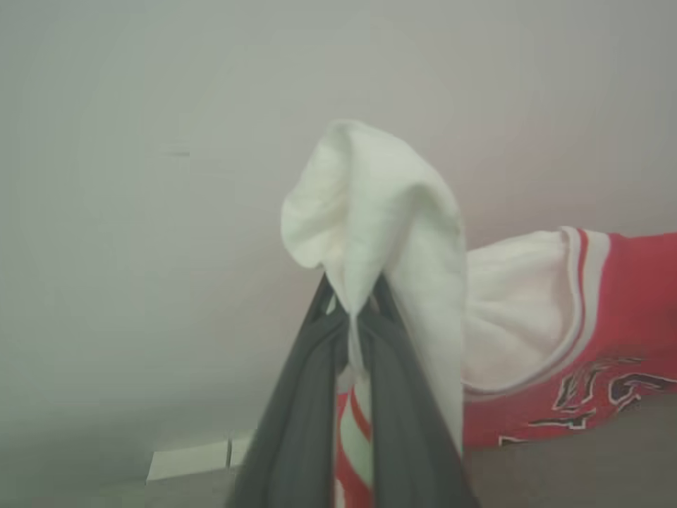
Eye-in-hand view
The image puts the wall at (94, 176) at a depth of 26.3 cm.
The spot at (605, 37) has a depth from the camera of 22.3 cm.
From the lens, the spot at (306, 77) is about 23.3 cm away.
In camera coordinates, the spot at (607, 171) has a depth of 28.0 cm.
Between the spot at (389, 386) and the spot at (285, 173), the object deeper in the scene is the spot at (285, 173).
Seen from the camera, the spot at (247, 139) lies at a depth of 25.3 cm.
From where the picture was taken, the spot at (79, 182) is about 26.5 cm away.
